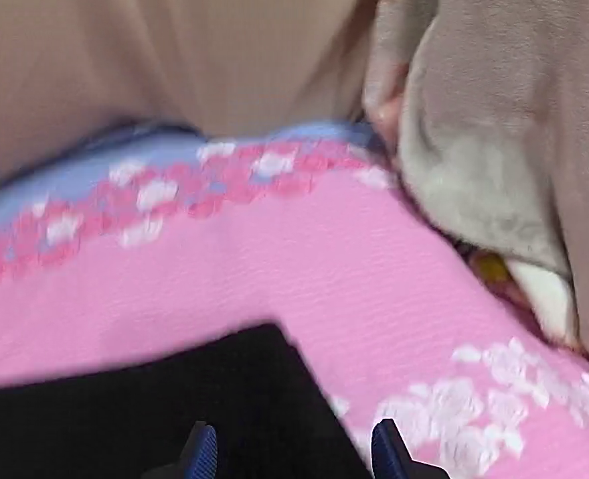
The camera is separated from the grey plush blanket near (559,114) by 22.7 centimeters.
The camera is separated from the spot at (316,85) by 40.8 centimeters.
The camera is separated from the spot at (363,73) by 40.6 centimeters.
The camera is separated from the spot at (485,390) by 19.9 centimeters.
The camera is separated from the spot at (104,449) by 17.0 centimeters.
